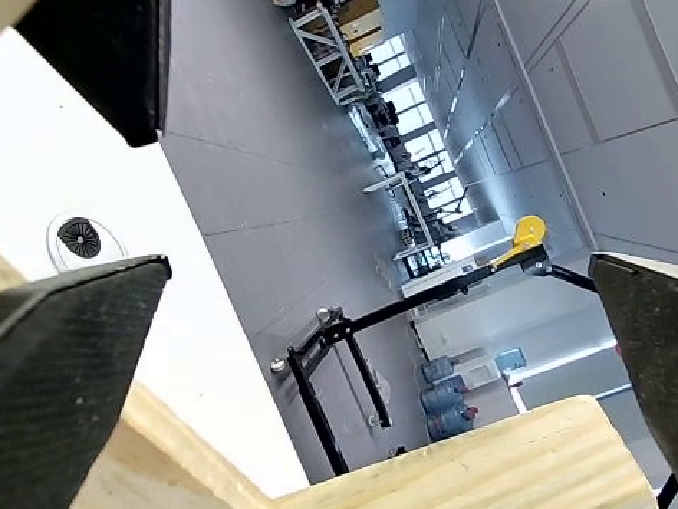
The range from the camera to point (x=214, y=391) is 0.314 m.
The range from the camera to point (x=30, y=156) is 0.250 m.
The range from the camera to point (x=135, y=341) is 0.088 m.
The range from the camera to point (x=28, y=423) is 0.061 m.
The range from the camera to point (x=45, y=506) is 0.065 m.
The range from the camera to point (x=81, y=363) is 0.072 m.
